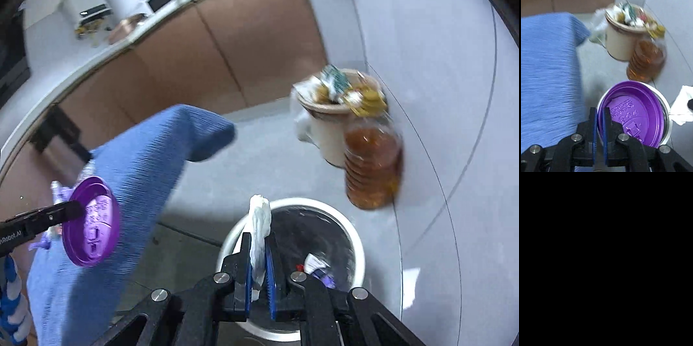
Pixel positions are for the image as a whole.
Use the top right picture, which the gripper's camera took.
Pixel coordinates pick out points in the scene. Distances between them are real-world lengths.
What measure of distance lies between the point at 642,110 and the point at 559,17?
0.866 feet

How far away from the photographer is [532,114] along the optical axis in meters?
0.157

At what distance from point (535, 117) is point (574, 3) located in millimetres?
919

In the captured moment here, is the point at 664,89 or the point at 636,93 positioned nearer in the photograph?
the point at 636,93

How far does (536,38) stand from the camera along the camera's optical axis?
22.6 centimetres

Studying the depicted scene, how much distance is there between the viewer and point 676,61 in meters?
0.550

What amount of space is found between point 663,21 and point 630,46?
0.229 m

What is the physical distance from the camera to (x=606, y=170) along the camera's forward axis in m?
0.512

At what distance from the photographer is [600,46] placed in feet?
2.866

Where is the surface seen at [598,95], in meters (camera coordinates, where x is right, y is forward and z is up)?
(-0.043, 0.700, -0.052)

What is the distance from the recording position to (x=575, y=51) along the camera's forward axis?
0.239 m

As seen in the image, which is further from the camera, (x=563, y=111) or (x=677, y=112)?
(x=677, y=112)

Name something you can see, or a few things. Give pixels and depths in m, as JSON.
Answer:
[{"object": "purple lid", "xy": [634, 121], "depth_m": 0.142}]

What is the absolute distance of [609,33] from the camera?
0.695 meters

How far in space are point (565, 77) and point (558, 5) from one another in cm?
86.7

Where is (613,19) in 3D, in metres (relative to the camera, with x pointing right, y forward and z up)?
(0.040, 0.628, 0.343)

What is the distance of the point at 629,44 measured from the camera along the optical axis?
0.668 meters

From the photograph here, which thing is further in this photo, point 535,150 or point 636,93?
point 636,93
